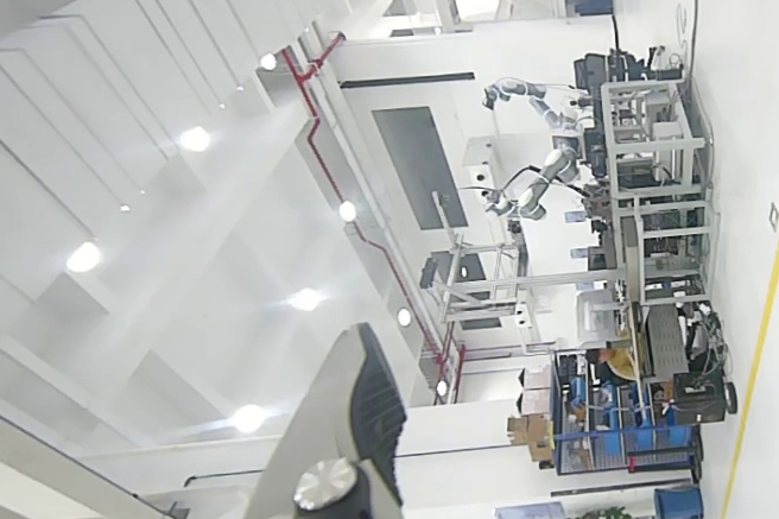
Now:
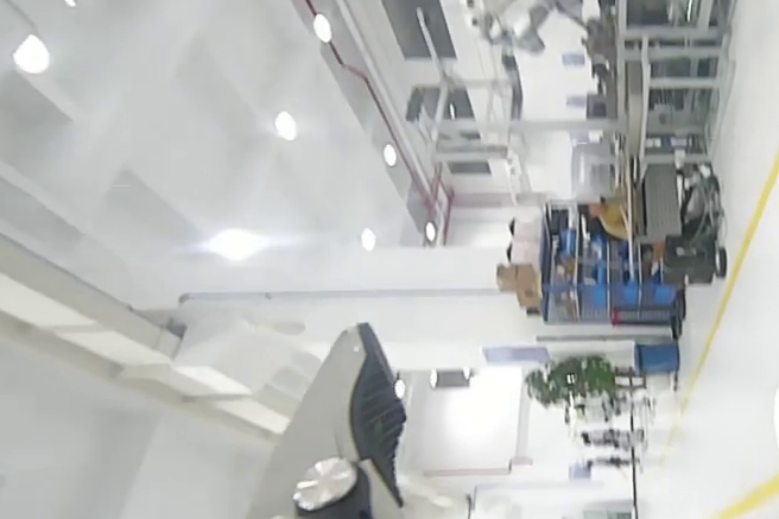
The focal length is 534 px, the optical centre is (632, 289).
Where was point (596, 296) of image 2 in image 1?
[610, 441]
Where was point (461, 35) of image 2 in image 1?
[472, 206]
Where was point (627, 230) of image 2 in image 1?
[635, 372]
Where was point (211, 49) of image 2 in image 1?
[247, 238]
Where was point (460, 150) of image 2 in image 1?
[471, 308]
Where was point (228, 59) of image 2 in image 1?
[261, 246]
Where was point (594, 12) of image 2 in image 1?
[589, 180]
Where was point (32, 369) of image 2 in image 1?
out of view
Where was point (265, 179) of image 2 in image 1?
[283, 351]
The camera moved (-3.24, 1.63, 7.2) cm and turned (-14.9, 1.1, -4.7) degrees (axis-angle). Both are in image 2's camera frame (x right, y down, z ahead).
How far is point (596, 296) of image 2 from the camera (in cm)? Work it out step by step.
Match in image 1: (610, 441)
Lens distortion: small
With the camera's turn undone = (610, 441) rotated by (14.9, -1.1, 4.7) degrees = (594, 296)
Shift in x = 594 - 596 = -2 px, too small to triangulate
Depth by eye: about 588.3 cm
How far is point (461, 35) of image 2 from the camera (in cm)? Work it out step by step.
Match in image 1: (472, 206)
Lens distortion: small
With the camera's turn undone = (472, 206) rotated by (14.9, -1.1, 4.7) degrees = (461, 38)
Shift in y = 38 - 35 = 3 px, too small to triangulate
Depth by eye: about 645.7 cm
